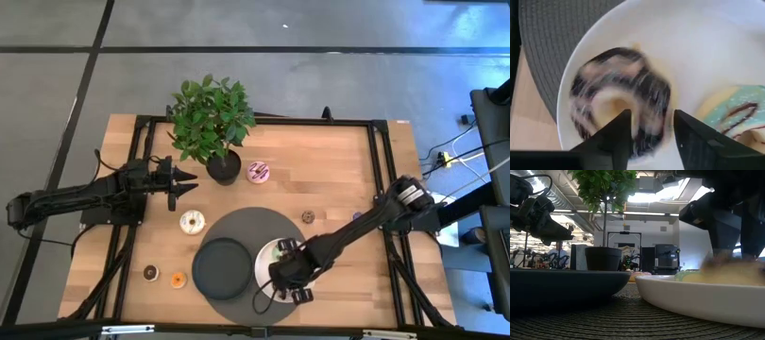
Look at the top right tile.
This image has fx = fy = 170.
The distance between the camera and the white plate located at 704,47 comes out to 13.4 centimetres.
The left/right displacement of the green-iced donut located at 754,117 relative to the tool tip is 6.6 centimetres right.
Aligning the claw with the chocolate-iced donut located at 618,99 in the gripper's own frame takes 2.2 centimetres left and 1.3 centimetres up.
To be aimed dead at the white plate located at 704,47, I should move in my camera view up.
The forward offset of the chocolate-iced donut located at 618,99 from the gripper's fingertips along the tool axis is 0.7 centimetres.
